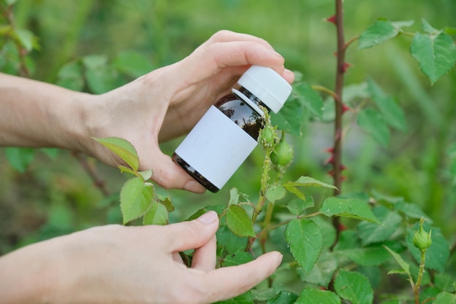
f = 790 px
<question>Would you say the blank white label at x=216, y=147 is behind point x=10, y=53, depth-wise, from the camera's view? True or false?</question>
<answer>false</answer>
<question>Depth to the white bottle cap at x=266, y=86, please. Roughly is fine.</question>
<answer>44 centimeters</answer>
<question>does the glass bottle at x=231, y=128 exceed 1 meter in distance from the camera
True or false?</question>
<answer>false</answer>
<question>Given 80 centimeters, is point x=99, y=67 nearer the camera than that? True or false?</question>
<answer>true</answer>
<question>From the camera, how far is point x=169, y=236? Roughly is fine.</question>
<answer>39 centimeters</answer>
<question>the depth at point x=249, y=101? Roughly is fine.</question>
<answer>44 centimeters</answer>
